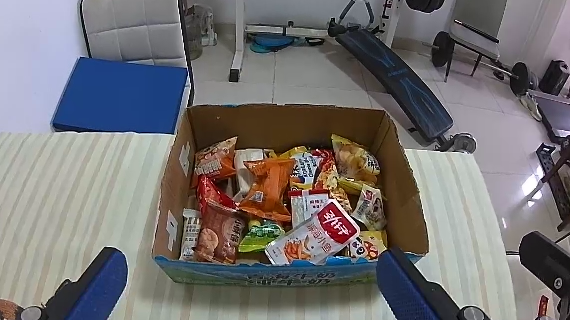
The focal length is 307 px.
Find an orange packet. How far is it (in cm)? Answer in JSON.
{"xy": [268, 188], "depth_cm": 45.8}
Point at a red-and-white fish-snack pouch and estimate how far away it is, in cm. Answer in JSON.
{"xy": [313, 232], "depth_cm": 44.1}
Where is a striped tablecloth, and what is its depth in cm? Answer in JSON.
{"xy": [48, 200], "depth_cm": 53.9}
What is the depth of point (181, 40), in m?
1.13
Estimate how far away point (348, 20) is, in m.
2.12
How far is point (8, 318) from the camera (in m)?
0.37
